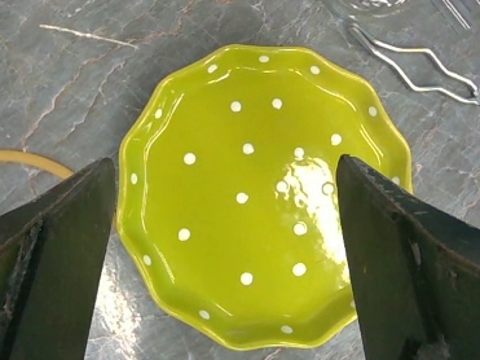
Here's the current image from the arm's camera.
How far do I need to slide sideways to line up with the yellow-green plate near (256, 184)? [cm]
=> right 1.9
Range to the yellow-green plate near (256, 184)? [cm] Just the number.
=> 33.8
